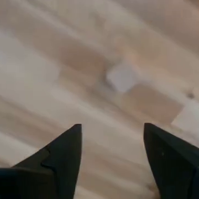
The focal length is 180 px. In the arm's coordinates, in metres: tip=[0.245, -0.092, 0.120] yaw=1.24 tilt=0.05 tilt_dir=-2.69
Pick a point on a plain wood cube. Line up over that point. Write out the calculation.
Plain wood cube: at (121, 76)
Spot straight below the gripper: (109, 82)
Offset right in the image ≈ 0.015 m
Offset up in the image ≈ 0.007 m
Image right, in the arm's axes = (cos(yaw), sin(yaw)) = (cos(1.24), sin(1.24)) = (0.325, 0.946)
Image up, in the arm's axes = (-sin(yaw), cos(yaw)) = (-0.946, 0.325)
Move = offset right · image right + offset up · image up = 0.015 · (0.325, 0.946) + 0.007 · (-0.946, 0.325) = (-0.002, 0.016) m
Goal = tip + move = (0.245, -0.092) + (-0.002, 0.016) = (0.243, -0.076) m
Length of the move = √((-0.002)² + 0.016²) = 0.016 m
Lined up to begin with (within 0.02 m)? 0.016 < 0.02, so yes
